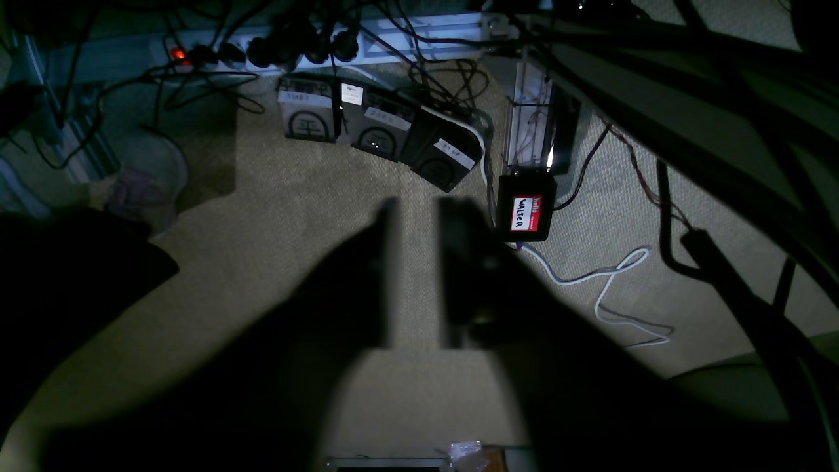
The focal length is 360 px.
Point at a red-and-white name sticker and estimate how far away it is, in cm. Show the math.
Position in the image: (525, 213)
Endpoints: (524, 231), (527, 196)
Span in pixels = sqrt((527 - 524)^2 + (231 - 196)^2) = 35 px
Physical span: about 6.2 cm
Distance = focal length * physical span / span in pixels = 360 * 6.2 / 35 = 63.8 cm
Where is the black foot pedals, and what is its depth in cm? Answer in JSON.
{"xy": [376, 124], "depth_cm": 55.3}
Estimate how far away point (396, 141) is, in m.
0.568
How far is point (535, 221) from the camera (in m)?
0.618
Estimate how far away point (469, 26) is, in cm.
43.1
